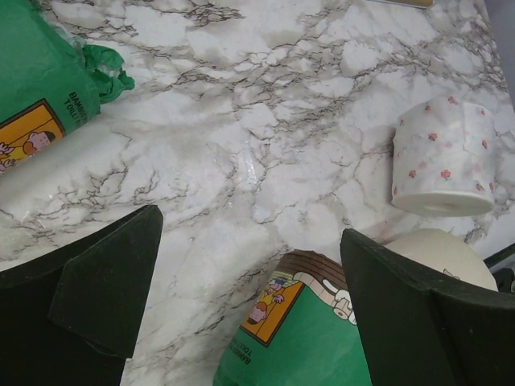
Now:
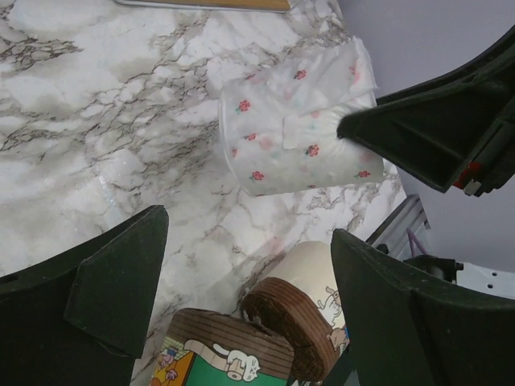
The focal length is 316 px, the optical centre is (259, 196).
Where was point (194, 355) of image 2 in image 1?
[303, 285]
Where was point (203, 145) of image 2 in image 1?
[330, 116]
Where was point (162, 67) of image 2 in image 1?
[304, 41]
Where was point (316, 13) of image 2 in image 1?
[459, 12]
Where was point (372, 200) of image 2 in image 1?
[500, 217]
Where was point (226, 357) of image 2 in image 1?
[334, 294]
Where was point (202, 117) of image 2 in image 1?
[332, 91]
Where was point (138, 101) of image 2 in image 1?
[280, 66]
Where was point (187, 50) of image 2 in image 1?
[328, 30]
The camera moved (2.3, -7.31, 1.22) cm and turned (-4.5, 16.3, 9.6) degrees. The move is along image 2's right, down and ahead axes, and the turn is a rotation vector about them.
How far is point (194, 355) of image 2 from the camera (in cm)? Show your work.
Match in image 1: (303, 285)
Lens distortion: small
Without the rotation = (303, 285) rotated by (4.5, -16.3, -9.6) degrees = (225, 257)
Parallax in y = 257 - 355 = -98 px
Pixels from centre = 257 - 196 = 61 px
Depth = (focal length * move down - pixels from centre * move ahead) / parallax = (316 * (-7.31) - 61 * 1.22) / (-98) = (-2309.96 - 74.42) / (-98) = -2384.38 / (-98) = 24.3 cm
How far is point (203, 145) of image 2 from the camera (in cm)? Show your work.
Match in image 1: (330, 116)
Lens distortion: small
Without the rotation = (330, 116) rotated by (4.5, -16.3, -9.6) degrees = (223, 87)
Parallax in y = 87 - 145 = -58 px
Pixels from centre = 87 - 196 = -109 px
Depth = (focal length * move down - pixels from centre * move ahead) / parallax = (316 * (-7.31) - (-109) * 1.22) / (-58) = (-2309.96 - (-132.98)) / (-58) = -2176.98 / (-58) = 37.5 cm
